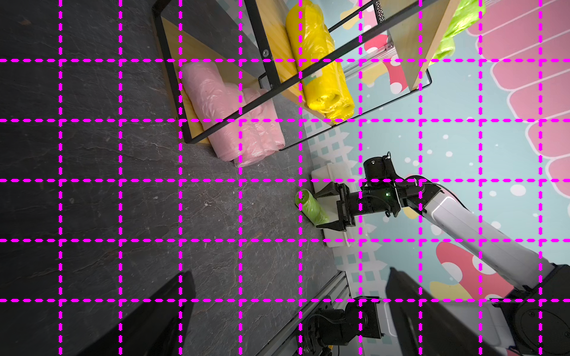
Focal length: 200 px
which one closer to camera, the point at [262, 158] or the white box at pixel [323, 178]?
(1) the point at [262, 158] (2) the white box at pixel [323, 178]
(1)

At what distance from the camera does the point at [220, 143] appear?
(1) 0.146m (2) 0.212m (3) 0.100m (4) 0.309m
(4)

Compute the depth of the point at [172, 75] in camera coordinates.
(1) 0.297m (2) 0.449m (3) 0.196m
(1)

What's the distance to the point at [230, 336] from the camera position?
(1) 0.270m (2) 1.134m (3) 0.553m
(1)

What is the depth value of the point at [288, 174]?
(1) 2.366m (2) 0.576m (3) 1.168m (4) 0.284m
(2)

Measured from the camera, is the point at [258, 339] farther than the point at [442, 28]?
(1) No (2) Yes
(2)

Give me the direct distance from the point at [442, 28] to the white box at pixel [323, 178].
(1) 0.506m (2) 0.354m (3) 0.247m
(1)

